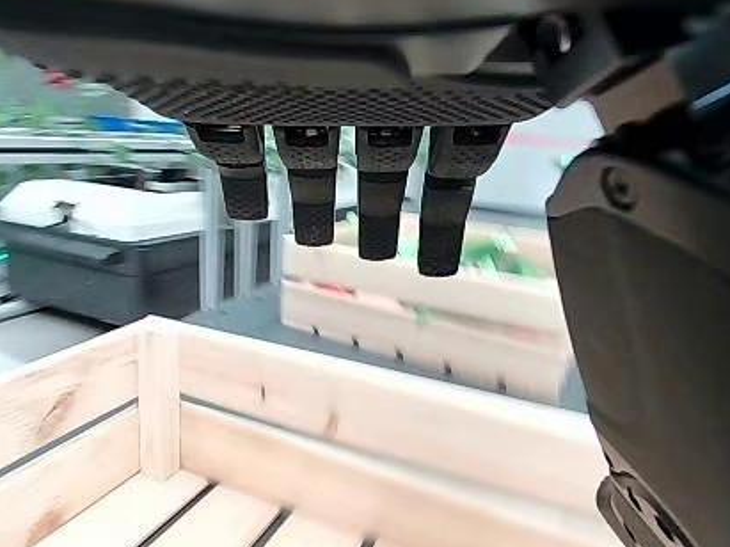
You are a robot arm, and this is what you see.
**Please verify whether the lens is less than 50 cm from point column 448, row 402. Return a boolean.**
true

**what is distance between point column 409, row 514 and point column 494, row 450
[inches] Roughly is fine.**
3

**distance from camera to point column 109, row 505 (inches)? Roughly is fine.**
16

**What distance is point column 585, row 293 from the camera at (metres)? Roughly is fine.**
0.08

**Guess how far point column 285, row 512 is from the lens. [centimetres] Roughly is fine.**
41

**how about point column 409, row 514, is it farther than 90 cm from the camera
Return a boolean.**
false

